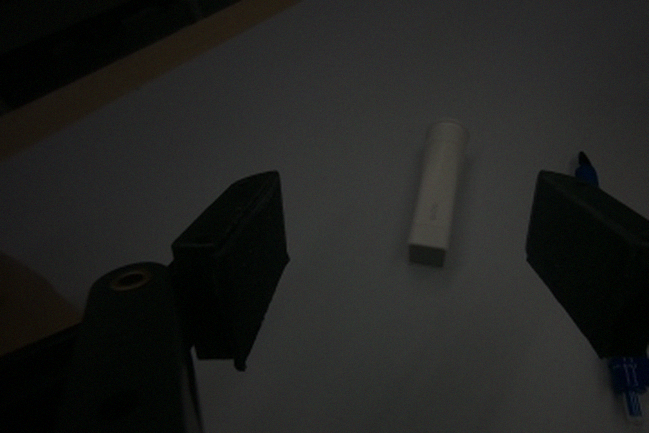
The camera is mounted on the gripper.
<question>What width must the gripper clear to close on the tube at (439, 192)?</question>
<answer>19 millimetres.</answer>
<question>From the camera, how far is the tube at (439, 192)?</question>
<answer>202 millimetres.</answer>
